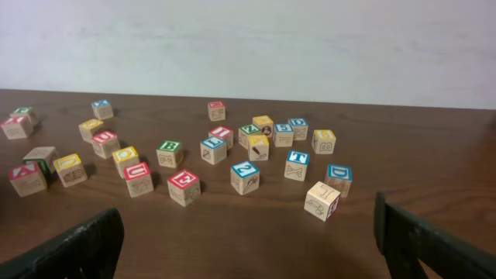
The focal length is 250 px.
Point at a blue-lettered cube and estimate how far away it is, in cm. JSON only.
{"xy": [245, 173], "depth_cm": 33.0}
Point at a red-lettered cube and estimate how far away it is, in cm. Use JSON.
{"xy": [183, 182], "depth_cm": 31.4}
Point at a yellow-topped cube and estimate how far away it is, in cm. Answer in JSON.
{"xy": [126, 157], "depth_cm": 35.5}
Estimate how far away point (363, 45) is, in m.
0.543
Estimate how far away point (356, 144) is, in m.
0.456
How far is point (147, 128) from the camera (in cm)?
48.9
